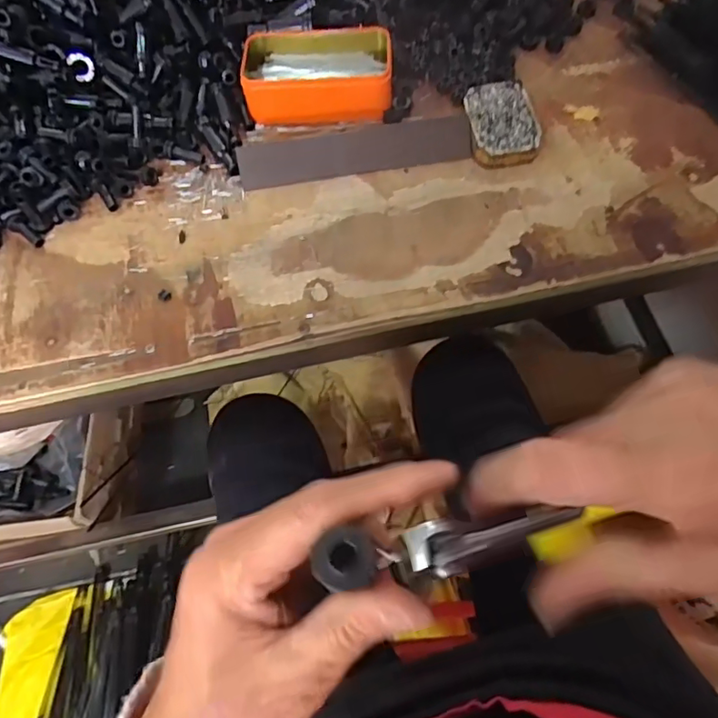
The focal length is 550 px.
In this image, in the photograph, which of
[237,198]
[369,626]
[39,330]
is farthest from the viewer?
[237,198]

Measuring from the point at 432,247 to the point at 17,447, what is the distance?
852mm

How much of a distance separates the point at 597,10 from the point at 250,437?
1.854ft

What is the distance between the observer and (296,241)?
488 millimetres

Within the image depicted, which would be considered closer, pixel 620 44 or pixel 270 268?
pixel 270 268

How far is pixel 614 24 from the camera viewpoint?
1.852 ft

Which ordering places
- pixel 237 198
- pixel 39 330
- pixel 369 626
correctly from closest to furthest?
pixel 369 626
pixel 39 330
pixel 237 198

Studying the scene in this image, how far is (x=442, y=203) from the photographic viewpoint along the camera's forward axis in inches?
19.36

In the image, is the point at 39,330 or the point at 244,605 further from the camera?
the point at 39,330

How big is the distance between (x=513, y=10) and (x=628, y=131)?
0.183 m

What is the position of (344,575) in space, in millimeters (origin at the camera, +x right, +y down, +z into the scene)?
(-4, 65, 164)

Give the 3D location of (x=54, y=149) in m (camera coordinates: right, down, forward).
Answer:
(-0.285, -0.196, 0.511)

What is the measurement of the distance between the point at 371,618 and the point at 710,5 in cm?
66.3

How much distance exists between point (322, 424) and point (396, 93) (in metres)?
0.753

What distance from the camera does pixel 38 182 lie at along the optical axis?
1.621 ft

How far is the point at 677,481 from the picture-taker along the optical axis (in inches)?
6.25

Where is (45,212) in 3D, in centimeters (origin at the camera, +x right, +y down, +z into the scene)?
(-28.3, -13.3, 49.4)

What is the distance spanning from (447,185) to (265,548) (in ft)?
1.320

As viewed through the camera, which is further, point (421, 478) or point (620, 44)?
point (620, 44)

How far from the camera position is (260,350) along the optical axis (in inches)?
17.58

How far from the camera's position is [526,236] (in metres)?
0.469

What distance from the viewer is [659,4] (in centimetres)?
56.2

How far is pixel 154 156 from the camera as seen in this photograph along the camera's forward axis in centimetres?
52.9
